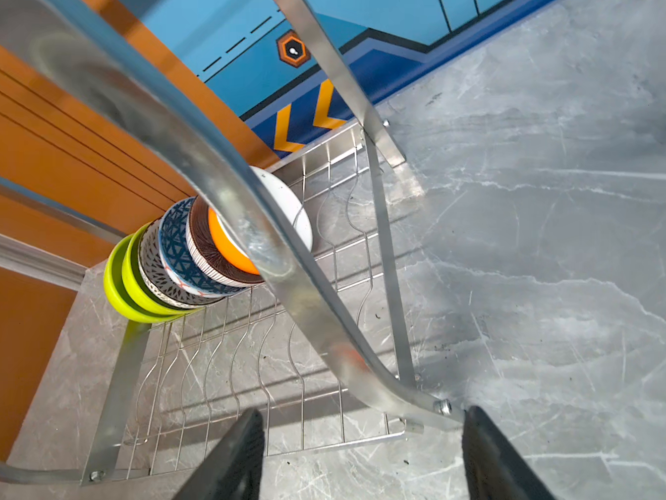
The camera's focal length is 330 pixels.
fingertips to the dish rack at x=298, y=350 along approach axis: 208 millimeters
fingertips → the round glossy bowl at x=120, y=300: 390 millimeters
the dish rack at x=298, y=350 left or right of hand: Left
